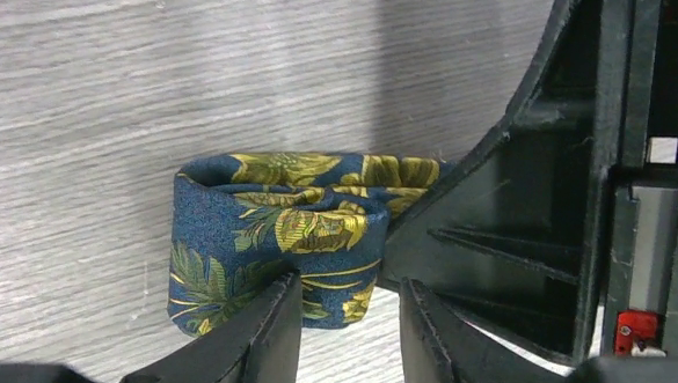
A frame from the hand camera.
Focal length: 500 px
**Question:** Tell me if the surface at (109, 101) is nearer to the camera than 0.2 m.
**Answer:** yes

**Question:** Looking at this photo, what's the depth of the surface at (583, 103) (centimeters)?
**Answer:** Roughly 11.1 cm from the viewpoint.

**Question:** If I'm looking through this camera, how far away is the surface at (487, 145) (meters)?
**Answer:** The surface at (487, 145) sits about 0.126 m away.

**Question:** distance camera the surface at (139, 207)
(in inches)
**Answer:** 6.2 in, roughly.

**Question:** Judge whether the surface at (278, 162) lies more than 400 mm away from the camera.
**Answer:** no

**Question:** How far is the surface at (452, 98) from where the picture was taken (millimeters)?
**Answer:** I'd estimate 186 mm.

